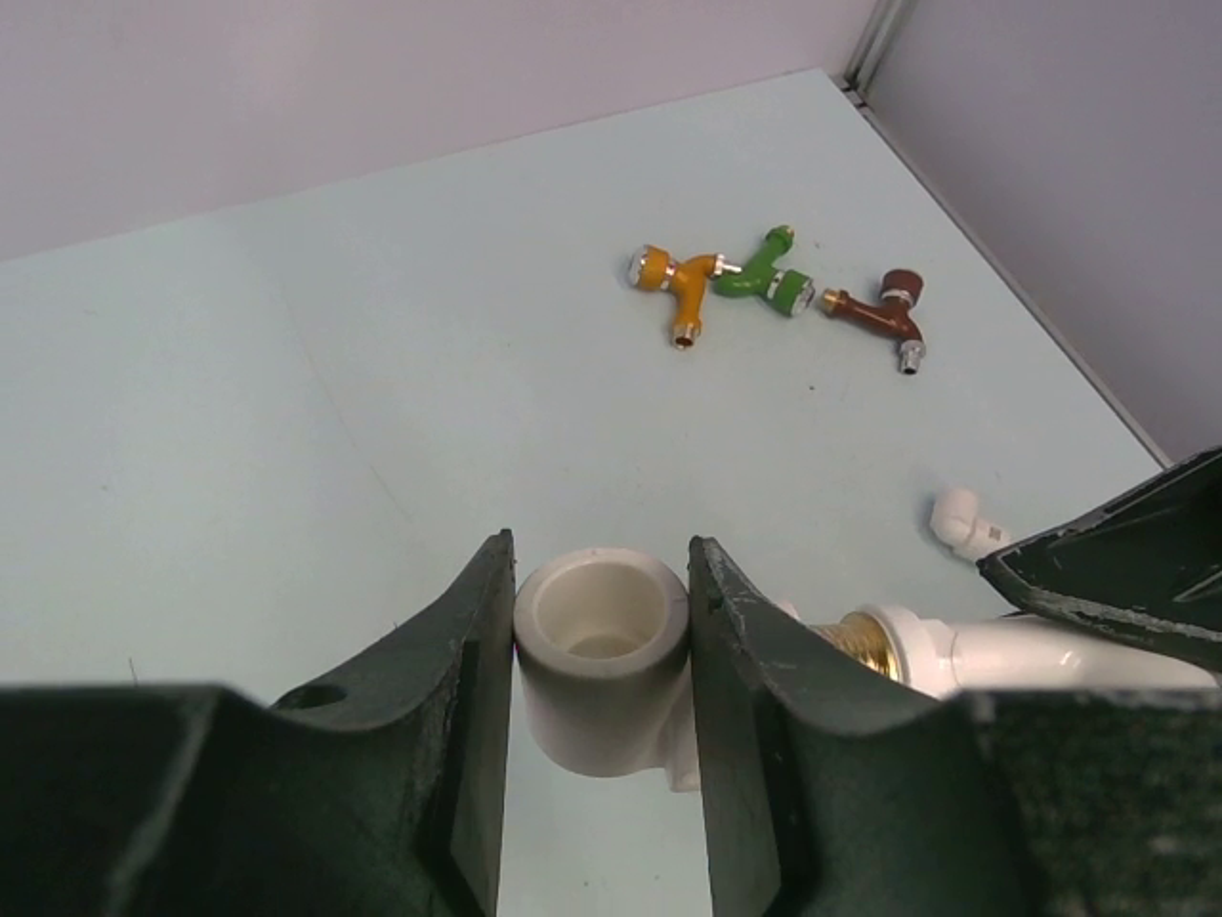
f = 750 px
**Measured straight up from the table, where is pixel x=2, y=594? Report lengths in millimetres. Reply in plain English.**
It's 0 mm up.

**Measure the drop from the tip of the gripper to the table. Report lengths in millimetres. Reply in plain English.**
The tips are 410 mm up.

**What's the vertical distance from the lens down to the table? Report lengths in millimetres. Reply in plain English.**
The camera is at 551 mm.

